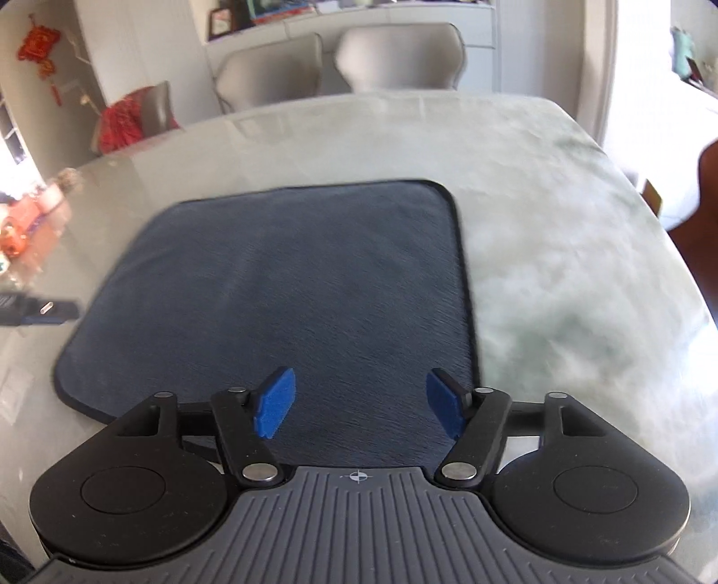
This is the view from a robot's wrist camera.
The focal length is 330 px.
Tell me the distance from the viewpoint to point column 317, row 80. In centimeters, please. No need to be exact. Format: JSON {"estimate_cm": 101}
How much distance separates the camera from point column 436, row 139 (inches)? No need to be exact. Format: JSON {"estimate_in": 16}
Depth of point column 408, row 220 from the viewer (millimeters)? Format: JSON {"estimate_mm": 293}
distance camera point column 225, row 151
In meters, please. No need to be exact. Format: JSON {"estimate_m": 0.50}
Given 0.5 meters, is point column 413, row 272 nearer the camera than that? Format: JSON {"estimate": true}
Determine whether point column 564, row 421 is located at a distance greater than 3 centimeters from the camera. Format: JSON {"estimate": true}
